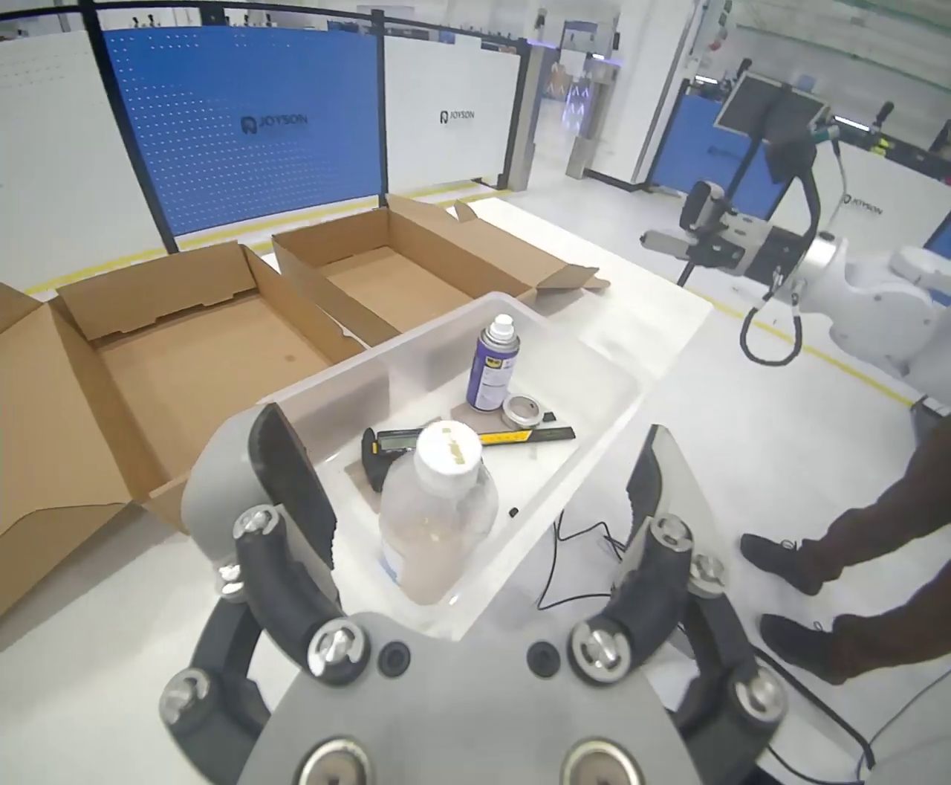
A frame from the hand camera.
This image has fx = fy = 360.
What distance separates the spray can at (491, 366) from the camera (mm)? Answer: 364 mm
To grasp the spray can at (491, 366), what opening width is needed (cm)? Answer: 4.2 cm
